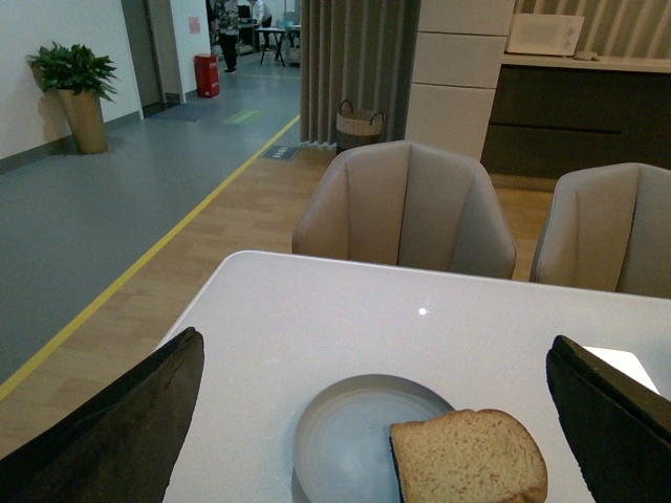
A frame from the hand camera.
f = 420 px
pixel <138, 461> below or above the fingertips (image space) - below
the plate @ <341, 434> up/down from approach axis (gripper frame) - 13.7 inches down
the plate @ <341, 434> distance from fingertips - 16.5 inches
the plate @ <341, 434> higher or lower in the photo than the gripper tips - lower
